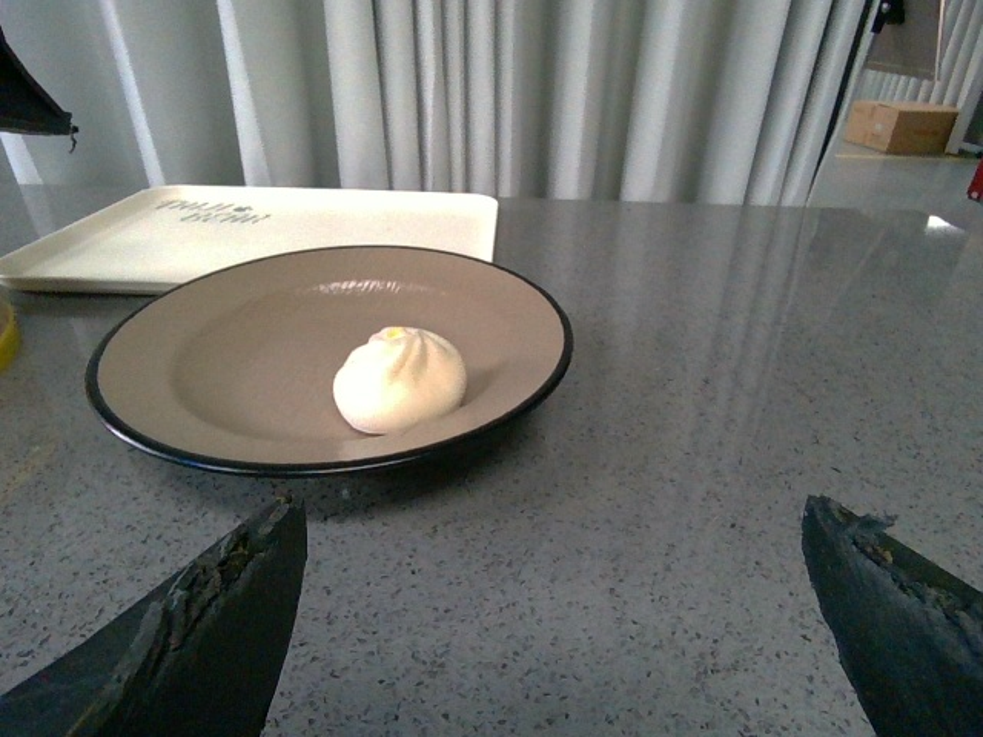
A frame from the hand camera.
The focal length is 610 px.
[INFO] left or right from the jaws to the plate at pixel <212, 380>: Left.
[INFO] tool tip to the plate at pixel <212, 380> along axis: 7.2 inches.
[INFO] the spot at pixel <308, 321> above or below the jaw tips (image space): Above.
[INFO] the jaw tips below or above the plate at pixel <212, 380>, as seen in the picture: Below.
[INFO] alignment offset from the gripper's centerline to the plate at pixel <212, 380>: 5.8 inches left, 3.2 inches down.
